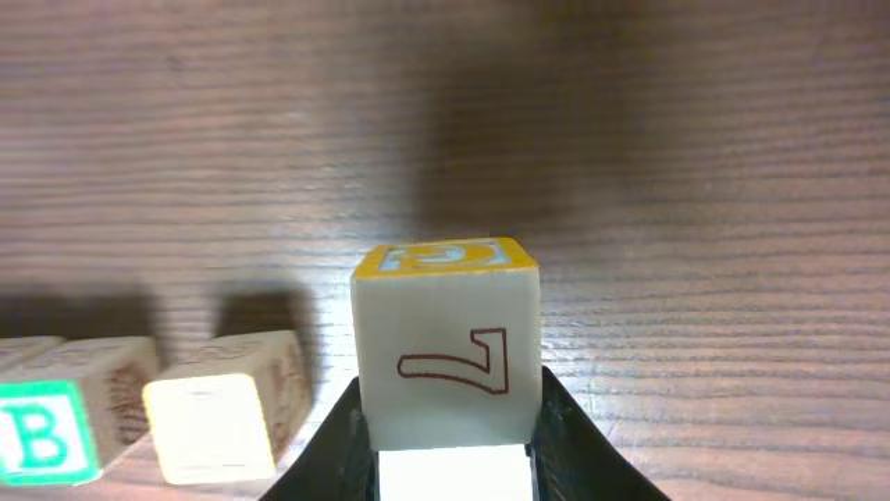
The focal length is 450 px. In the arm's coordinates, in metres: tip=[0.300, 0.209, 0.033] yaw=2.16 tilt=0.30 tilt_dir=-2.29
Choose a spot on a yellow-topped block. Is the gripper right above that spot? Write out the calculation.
Yellow-topped block: pixel (445, 334)
Spot straight below the gripper: (439, 414)
Error right in the image ≈ 0.002 m
Error up in the image ≈ 0.021 m
Image right, in the arm's axes = (cos(yaw), sin(yaw)) = (cos(2.16), sin(2.16)) = (-0.556, 0.831)
Image up, in the arm's axes = (-sin(yaw), cos(yaw)) = (-0.831, -0.556)
Move = error right × image right + error up × image up = 0.002 × (-0.556, 0.831) + 0.021 × (-0.831, -0.556) = (-0.019, -0.010) m
Goal = tip + move = (0.300, 0.209) + (-0.019, -0.010) = (0.281, 0.199) m
Distance to move = √((-0.019)² + (-0.010)²) = 0.021 m
Lined up (within 0.02 m)? 0.021 ≥ 0.02, so no
